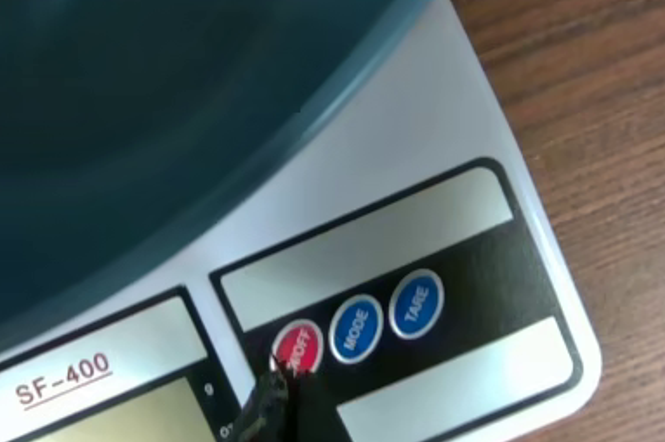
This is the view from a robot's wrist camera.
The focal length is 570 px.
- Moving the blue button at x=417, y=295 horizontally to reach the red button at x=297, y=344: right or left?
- Left.
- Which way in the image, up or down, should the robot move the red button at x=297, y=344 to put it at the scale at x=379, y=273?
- Up.
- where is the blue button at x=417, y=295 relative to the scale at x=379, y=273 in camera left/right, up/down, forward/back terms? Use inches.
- Right 0.3 inches, down 0.2 inches, back 0.0 inches.
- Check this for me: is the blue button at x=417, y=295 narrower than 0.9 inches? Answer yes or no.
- Yes.
